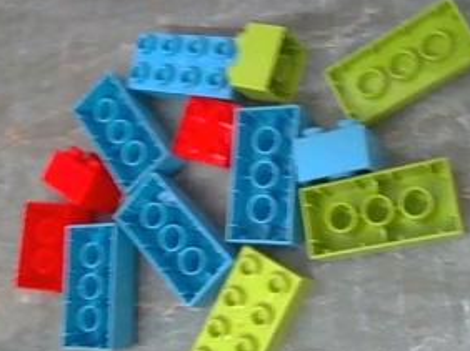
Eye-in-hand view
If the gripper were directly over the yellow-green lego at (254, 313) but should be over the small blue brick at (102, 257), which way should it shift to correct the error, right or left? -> left
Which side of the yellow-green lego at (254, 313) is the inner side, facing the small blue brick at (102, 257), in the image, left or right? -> left
